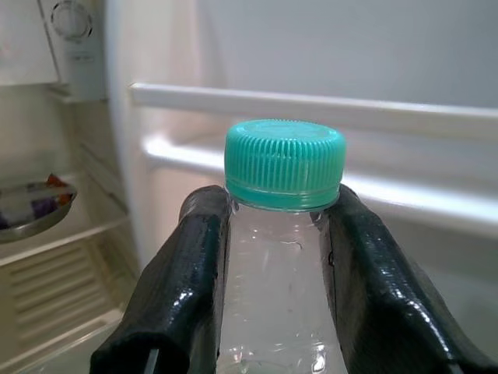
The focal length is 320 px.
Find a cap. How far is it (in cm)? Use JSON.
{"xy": [285, 164], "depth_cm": 7.0}
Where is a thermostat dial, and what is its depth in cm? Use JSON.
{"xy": [69, 19], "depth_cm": 33.8}
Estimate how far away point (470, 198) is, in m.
0.143
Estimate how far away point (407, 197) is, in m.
0.148
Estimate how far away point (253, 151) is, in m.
0.072
